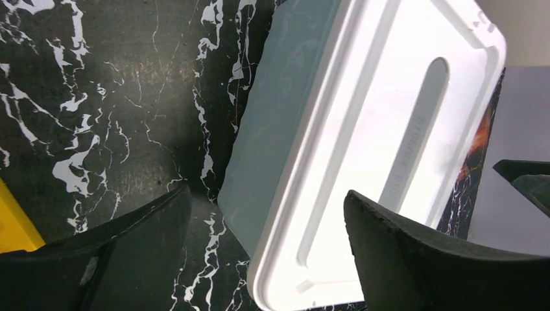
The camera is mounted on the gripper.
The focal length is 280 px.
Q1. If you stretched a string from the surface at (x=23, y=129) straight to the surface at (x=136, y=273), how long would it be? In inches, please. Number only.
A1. 8.5

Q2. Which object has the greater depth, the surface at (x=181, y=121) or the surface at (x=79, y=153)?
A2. surface at (x=181, y=121)

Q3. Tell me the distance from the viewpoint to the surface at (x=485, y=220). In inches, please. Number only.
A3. 28.9

